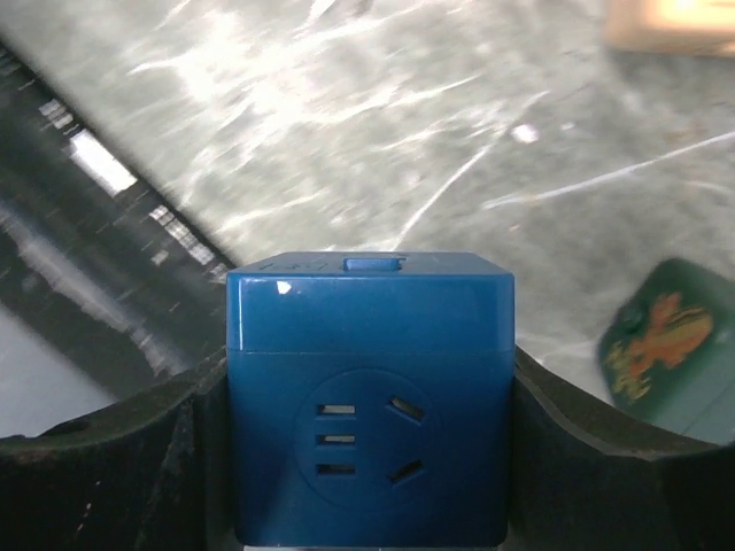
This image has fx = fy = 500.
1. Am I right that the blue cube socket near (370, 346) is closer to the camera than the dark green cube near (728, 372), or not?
yes
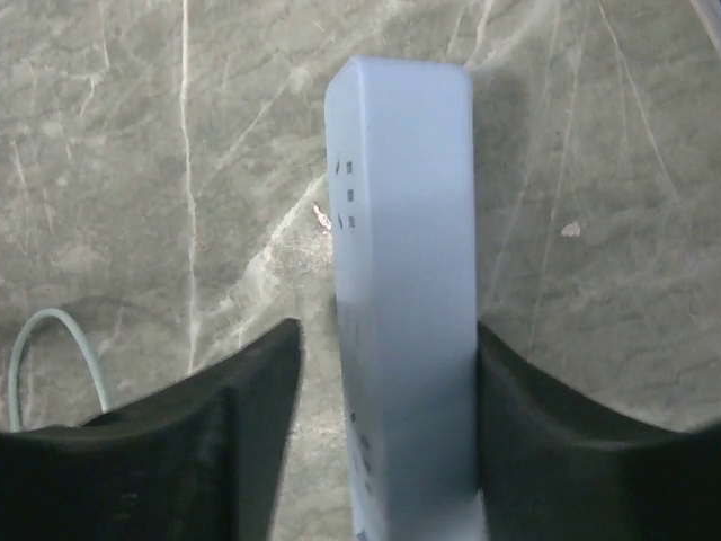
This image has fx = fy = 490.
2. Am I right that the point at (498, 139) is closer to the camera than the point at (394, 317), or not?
no
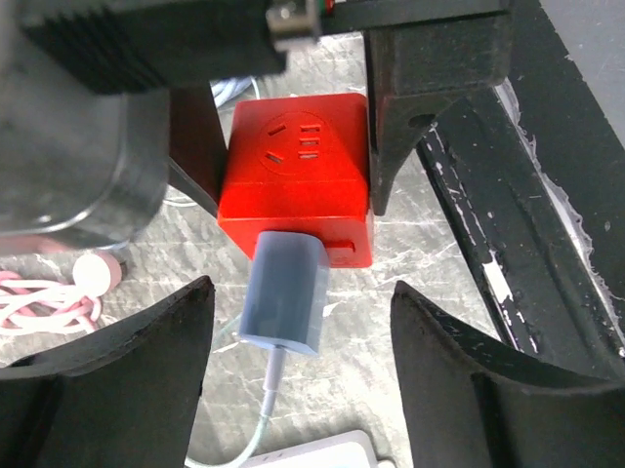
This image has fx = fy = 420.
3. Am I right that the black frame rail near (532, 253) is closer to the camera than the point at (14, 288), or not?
yes
